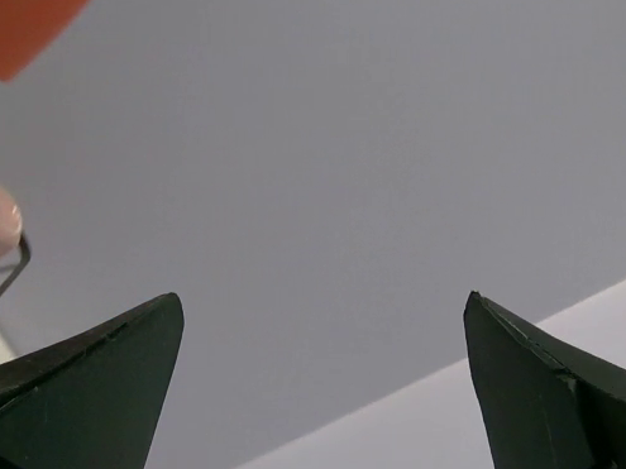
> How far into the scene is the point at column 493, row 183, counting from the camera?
0.663 m.
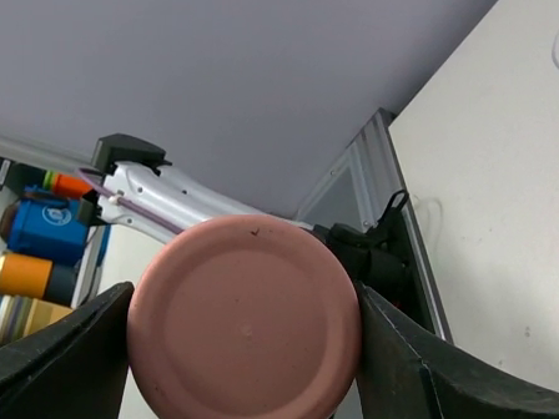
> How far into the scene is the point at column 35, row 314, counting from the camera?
2.253 m.
